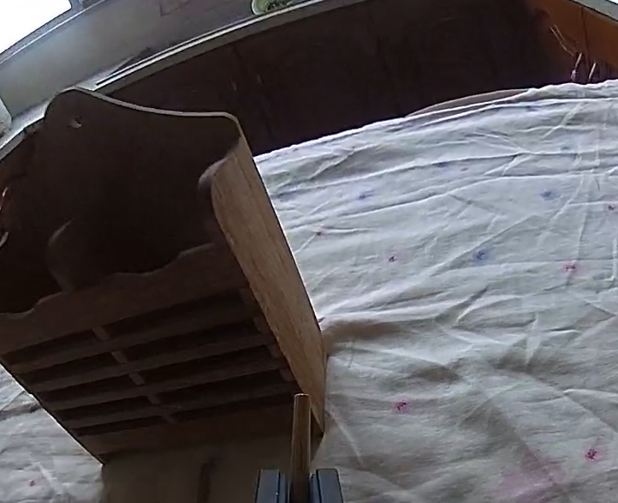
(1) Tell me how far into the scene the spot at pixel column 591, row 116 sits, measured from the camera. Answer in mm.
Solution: 416
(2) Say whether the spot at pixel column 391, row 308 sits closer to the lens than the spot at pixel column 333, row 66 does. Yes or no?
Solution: Yes
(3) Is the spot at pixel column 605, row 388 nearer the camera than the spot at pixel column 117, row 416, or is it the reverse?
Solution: spot at pixel column 605, row 388
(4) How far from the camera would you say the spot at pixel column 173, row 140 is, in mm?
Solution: 230
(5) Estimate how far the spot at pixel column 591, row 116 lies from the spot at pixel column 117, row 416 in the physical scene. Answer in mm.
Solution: 443
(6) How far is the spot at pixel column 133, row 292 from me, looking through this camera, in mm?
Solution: 201
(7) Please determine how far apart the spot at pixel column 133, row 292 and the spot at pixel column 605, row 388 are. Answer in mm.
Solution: 212
